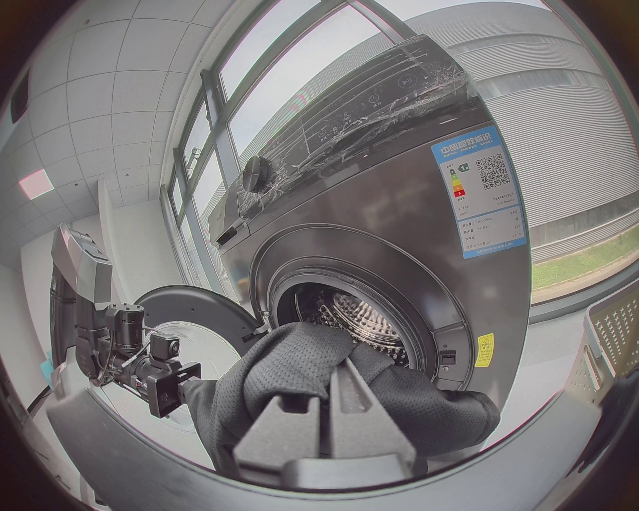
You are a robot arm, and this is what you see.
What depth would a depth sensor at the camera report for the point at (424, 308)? roughly 18.1 cm
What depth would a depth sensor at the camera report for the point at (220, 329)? roughly 35.6 cm
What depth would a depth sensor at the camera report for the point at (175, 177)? roughly 250.7 cm
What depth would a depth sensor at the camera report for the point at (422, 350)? roughly 19.5 cm
